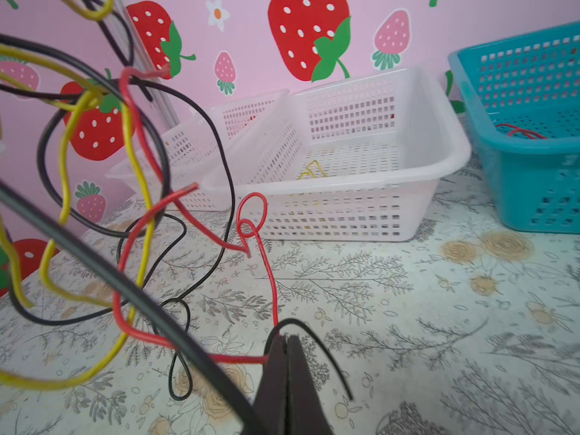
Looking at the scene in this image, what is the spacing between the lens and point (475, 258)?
0.235m

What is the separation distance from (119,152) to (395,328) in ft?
2.464

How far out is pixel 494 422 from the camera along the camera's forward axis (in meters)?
0.153

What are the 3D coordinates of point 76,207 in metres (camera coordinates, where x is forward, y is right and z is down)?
(0.569, -0.506, -0.022)

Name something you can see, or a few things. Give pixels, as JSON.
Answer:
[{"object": "black cable", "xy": [333, 361]}, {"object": "red strand", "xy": [241, 358]}]

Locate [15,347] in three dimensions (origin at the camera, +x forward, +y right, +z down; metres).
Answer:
(0.319, -0.361, 0.160)

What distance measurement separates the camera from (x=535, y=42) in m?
0.364

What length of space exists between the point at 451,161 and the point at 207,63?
66.6 cm

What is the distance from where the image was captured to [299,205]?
9.85 inches

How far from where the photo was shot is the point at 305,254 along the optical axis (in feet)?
0.984

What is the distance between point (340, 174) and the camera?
16.06 inches

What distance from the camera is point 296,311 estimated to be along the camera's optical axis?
245mm

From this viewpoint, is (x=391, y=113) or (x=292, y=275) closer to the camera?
(x=292, y=275)

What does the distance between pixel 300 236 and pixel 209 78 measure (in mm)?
573

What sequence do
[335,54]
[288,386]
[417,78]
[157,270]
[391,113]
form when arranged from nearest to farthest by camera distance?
[288,386] → [157,270] → [417,78] → [391,113] → [335,54]

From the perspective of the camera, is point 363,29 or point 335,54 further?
point 335,54

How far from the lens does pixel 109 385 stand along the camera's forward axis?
241mm

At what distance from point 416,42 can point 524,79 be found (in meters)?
0.185
